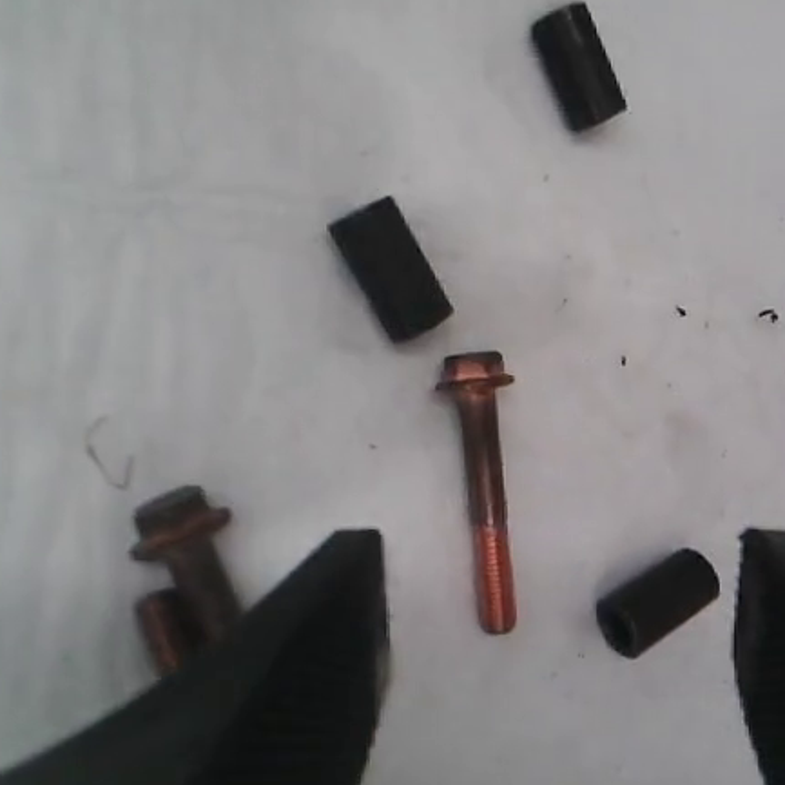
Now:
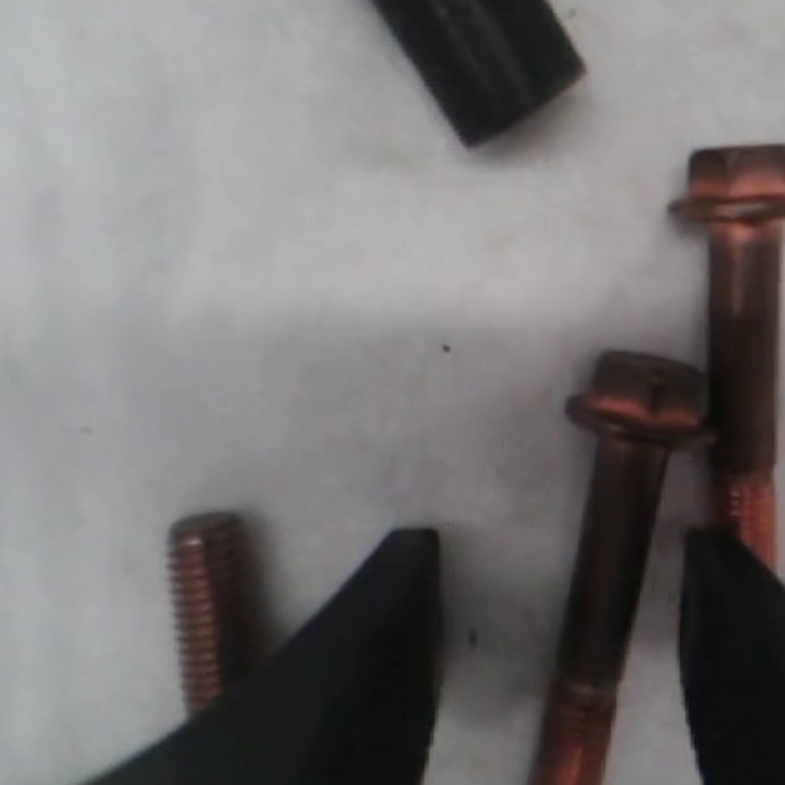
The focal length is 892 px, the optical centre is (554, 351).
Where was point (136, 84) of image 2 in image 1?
[232, 306]
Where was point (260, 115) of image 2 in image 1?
[290, 323]
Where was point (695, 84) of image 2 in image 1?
[498, 319]
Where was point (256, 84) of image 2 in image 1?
[290, 308]
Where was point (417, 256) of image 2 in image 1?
[362, 398]
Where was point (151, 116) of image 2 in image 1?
[237, 322]
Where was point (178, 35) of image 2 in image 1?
[255, 283]
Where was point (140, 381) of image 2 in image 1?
[217, 458]
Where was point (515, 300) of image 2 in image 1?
[410, 423]
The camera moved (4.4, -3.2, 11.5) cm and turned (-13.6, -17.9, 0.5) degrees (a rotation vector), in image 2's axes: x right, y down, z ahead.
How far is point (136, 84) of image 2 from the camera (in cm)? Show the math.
In image 1: (232, 306)
Lens distortion: small
Corrected for the turn = (232, 306) rotated by (13.6, 17.9, -0.5) degrees = (517, 96)
Shift in x = 517 - 136 = 381 px
Pixels from centre = 517 - 554 = -37 px
Depth = (focal length × move right - pixels from centre × move ahead) / shift = (892 × 4.4 - (-37) × 11.5) / 381 = (3924.8 - (-425.5)) / 381 = 4350.3 / 381 = 11.4 cm
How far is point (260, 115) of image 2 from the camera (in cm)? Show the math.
In image 1: (290, 323)
Lens distortion: small
Corrected for the turn = (290, 323) rotated by (13.6, 17.9, -0.5) degrees = (572, 111)
Shift in x = 572 - 260 = 312 px
Pixels from centre = 572 - 554 = 18 px
Depth = (focal length × move right - pixels from centre × move ahead) / shift = (892 × 4.4 - 18 × 11.5) / 312 = (3924.8 - 207) / 312 = 3717.8 / 312 = 11.9 cm
